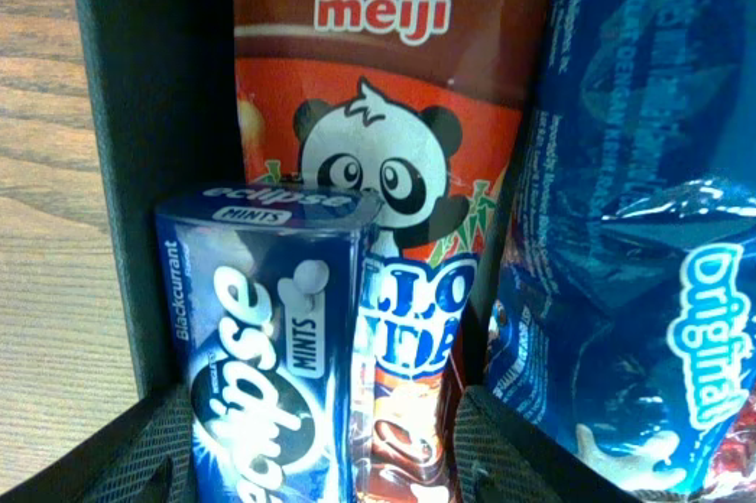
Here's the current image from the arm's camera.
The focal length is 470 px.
Tell me how to nudge the arm so it's aiming right at the blue Eclipse gum box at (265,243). Answer in meters. left by 0.01, up by 0.04
How far to the side of the end effector does the packet at (635,336) lie, in meters? right by 0.05
camera to the packet at (635,336) distance pls
Answer in meters. Number only. 0.07
